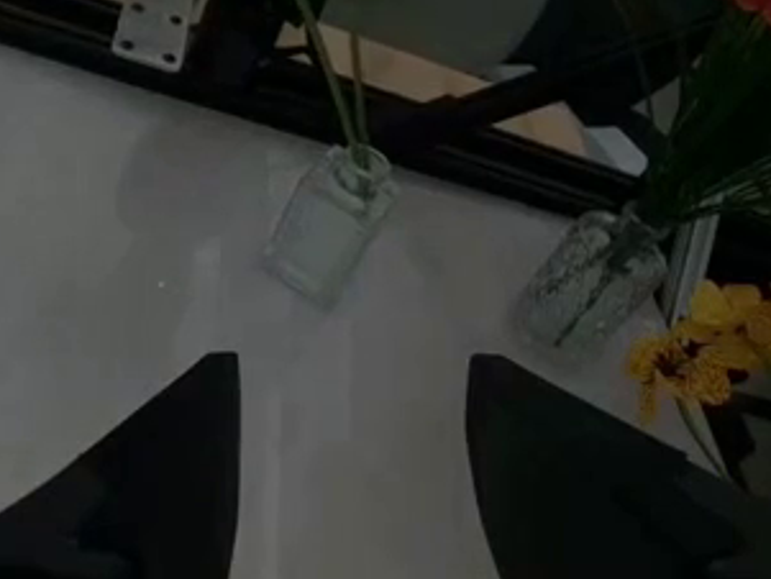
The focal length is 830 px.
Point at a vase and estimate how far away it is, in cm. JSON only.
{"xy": [592, 277], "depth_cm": 51.9}
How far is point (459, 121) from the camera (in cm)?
61.9
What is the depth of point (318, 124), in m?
0.618
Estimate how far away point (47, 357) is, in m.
0.416
